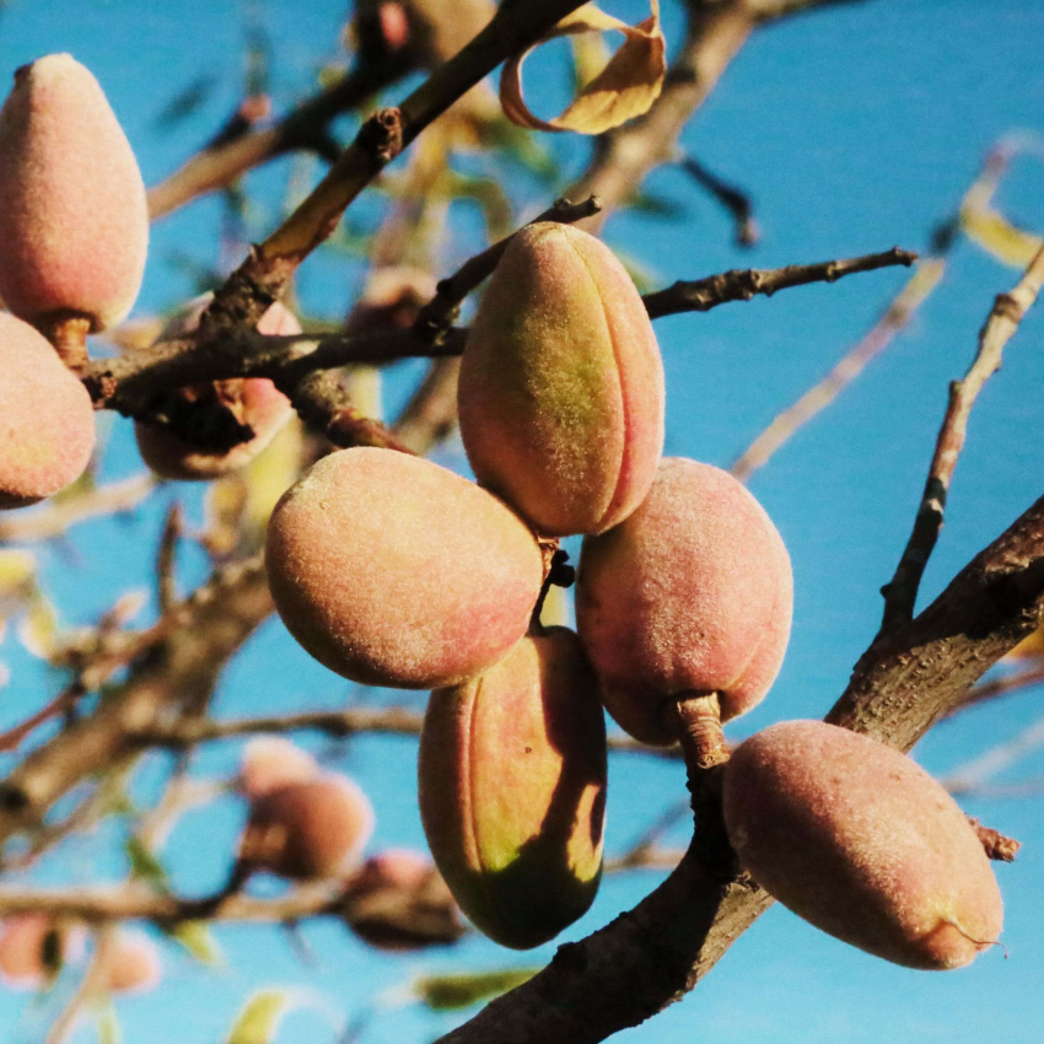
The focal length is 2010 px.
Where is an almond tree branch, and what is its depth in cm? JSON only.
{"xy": [375, 348], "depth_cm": 25.8}
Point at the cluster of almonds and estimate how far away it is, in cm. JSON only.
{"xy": [629, 654], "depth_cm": 23.9}
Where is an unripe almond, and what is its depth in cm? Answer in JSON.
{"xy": [517, 790], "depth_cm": 23.7}
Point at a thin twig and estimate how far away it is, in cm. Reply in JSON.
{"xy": [762, 281], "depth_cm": 24.0}
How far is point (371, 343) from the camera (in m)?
0.258
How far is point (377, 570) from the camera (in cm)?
22.0
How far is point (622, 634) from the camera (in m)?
0.240
